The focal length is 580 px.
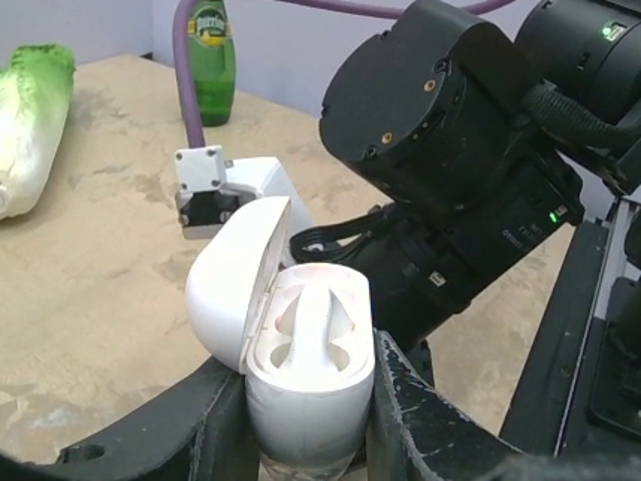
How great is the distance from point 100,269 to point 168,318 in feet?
0.27

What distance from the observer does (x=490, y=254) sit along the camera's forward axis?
0.25m

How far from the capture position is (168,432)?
84 millimetres

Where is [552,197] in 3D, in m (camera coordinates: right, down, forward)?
(0.096, -0.018, 0.237)

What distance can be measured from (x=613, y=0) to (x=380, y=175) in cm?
12.3

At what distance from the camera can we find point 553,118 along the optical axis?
21.5 centimetres

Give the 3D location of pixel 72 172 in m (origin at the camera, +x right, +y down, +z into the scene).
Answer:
(-0.247, -0.068, 0.592)

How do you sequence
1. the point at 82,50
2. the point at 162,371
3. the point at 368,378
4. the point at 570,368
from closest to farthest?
1. the point at 368,378
2. the point at 162,371
3. the point at 570,368
4. the point at 82,50

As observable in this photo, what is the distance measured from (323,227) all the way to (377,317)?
0.06 metres

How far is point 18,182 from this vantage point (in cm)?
48.2

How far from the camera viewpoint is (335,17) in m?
0.77

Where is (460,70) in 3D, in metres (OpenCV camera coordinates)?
(0.047, -0.057, 0.194)

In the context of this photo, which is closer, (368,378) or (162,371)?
(368,378)

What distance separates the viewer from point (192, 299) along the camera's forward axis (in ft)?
0.34

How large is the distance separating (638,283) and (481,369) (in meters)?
0.14

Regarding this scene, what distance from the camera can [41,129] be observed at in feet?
1.77

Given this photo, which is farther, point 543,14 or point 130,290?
point 130,290

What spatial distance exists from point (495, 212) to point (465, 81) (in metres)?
0.06

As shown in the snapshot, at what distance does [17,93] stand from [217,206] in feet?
1.28

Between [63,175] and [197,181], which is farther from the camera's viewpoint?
[63,175]

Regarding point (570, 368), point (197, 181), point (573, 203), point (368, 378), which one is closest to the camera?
point (368, 378)

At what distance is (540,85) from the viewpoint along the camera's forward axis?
8.50 inches

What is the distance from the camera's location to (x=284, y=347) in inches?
4.33
